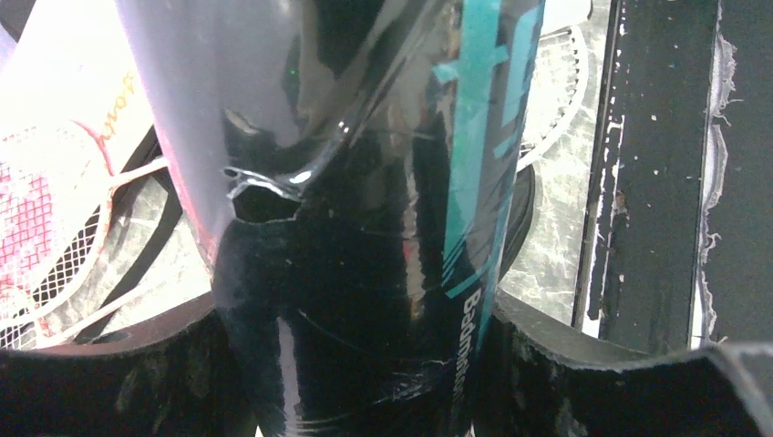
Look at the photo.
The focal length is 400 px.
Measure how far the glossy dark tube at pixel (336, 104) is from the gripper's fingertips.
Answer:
around 10.2 centimetres
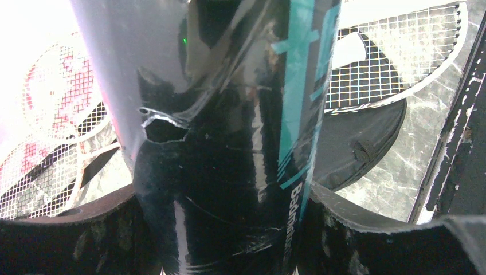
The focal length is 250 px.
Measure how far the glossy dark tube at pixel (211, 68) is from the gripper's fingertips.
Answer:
around 10.3 centimetres
